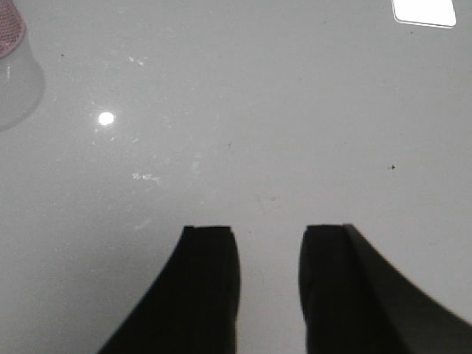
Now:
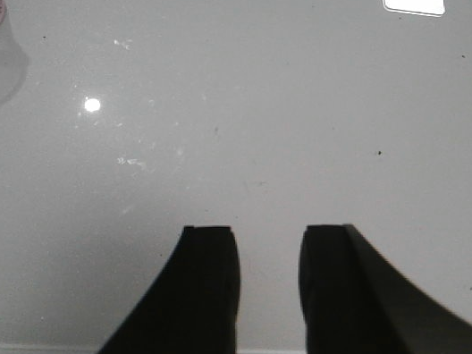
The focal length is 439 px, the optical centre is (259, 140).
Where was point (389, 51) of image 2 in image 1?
[401, 64]
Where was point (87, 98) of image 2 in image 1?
[103, 115]
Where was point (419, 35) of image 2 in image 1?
[431, 48]
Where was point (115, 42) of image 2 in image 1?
[131, 59]
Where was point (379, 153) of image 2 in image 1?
[392, 167]
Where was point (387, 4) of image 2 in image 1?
[398, 17]
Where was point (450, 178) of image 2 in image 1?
[465, 192]
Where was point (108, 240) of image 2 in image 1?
[124, 254]
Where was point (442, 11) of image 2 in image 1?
[453, 22]
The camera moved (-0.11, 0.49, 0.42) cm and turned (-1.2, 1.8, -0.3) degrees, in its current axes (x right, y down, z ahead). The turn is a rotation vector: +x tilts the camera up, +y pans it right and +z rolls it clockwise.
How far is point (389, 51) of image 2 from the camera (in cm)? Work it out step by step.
Match in image 1: (401, 64)
Lens distortion: small
Corrected for the turn = (401, 64) rotated by (1.2, -1.8, 0.3) degrees = (387, 56)
Shift in y = 56 - 51 = 5 px, too small to triangulate
Estimated depth: about 46.4 cm
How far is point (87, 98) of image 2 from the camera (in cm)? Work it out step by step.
Match in image 1: (103, 115)
Lens distortion: small
Corrected for the turn = (103, 115) rotated by (1.2, -1.8, 0.3) degrees = (87, 105)
Shift in y = 105 - 98 = 7 px, too small to triangulate
Estimated depth: about 38.9 cm
